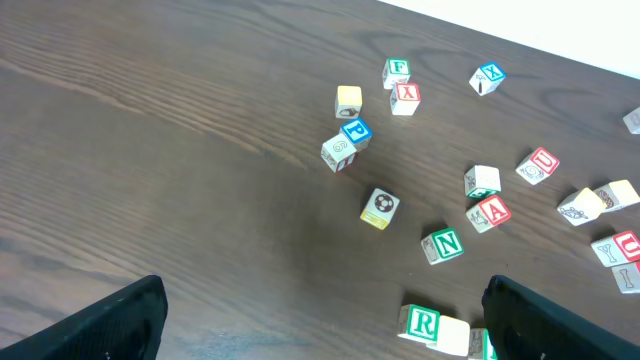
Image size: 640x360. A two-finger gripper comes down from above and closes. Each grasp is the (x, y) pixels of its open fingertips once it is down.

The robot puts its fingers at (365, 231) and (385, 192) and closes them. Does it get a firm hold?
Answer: Yes

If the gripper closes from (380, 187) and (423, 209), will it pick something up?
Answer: No

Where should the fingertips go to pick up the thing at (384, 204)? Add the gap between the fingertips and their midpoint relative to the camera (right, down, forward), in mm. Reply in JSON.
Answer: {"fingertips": [[357, 201], [397, 223]], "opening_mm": 51, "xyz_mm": [63, 37, 376]}

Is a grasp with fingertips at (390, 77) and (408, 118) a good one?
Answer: No

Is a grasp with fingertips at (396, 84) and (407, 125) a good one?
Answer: No

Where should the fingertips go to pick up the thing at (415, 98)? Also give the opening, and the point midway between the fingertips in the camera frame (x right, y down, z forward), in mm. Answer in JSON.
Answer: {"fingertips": [[380, 101], [423, 102]], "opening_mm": 63, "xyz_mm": [110, -108, 449]}

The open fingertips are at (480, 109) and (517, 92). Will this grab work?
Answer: No

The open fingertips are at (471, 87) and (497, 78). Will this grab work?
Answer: Yes

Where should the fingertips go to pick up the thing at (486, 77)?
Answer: [[471, 69], [498, 97]]

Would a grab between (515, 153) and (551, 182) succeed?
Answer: Yes

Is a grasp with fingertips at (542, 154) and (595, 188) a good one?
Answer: No

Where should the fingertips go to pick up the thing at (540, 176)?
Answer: [[507, 151], [558, 185]]

